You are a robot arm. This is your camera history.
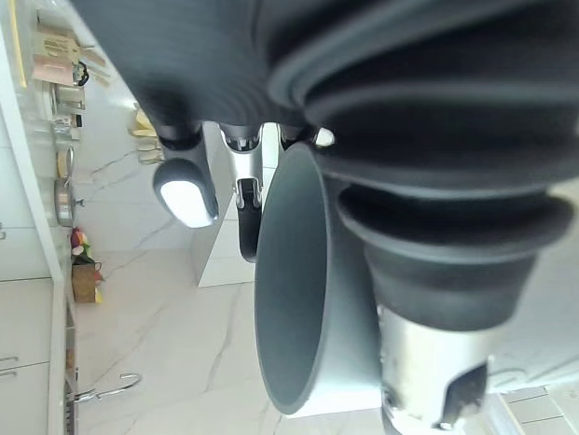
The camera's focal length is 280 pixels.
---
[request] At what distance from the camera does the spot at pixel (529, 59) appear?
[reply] Close to 4.8 centimeters.
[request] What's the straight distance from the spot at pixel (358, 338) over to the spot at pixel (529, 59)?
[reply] About 7.2 centimeters.
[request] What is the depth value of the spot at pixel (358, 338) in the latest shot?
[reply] Roughly 7.9 centimeters.
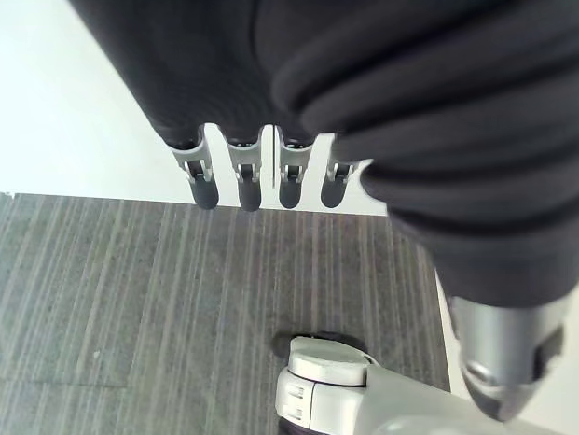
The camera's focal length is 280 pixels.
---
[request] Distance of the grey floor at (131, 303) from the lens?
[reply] About 56.7 centimeters from the camera.
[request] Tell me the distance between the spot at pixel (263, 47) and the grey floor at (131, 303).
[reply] approx 62.6 centimeters
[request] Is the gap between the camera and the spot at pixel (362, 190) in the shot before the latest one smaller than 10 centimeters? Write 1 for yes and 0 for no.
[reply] 1
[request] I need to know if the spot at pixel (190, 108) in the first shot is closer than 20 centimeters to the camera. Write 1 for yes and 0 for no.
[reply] 1
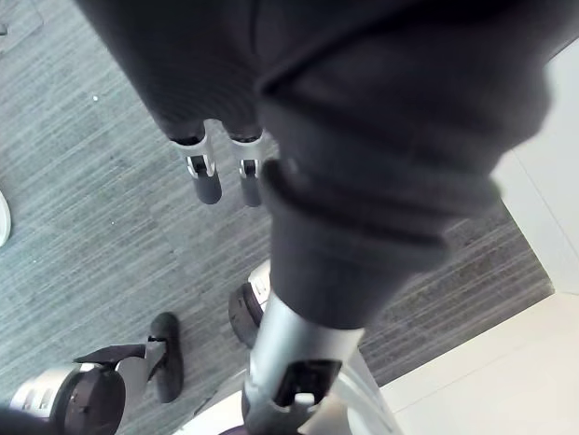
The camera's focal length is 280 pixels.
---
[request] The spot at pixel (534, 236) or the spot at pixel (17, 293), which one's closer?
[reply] The spot at pixel (534, 236) is closer to the camera.
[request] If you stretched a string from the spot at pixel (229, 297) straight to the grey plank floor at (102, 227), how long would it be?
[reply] It comes to 29.9 centimeters.
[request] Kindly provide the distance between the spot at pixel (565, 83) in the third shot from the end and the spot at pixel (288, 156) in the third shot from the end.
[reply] Roughly 8.8 centimeters in a straight line.
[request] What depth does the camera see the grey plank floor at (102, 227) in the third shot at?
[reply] Close to 59.3 centimeters.
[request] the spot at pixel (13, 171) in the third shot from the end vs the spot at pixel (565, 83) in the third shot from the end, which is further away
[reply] The spot at pixel (13, 171) in the third shot from the end is further away.
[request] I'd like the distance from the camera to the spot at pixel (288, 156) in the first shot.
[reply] 12.1 centimeters, roughly.
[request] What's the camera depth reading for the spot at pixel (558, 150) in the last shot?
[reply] About 35.7 centimeters from the camera.
